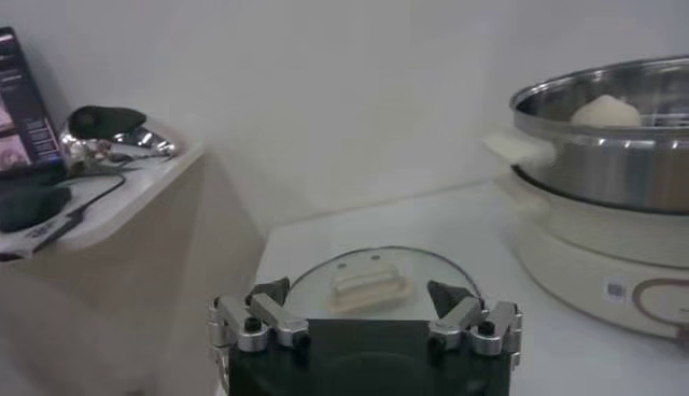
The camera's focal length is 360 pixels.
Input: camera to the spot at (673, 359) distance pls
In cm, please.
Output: 32.9 cm
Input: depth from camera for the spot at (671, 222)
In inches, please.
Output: 11.2 in
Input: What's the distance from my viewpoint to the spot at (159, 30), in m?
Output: 0.605 m
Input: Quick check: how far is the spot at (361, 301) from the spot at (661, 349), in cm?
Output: 30.7 cm
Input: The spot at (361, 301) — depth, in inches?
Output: 17.7 in
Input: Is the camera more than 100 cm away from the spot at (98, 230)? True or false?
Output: false
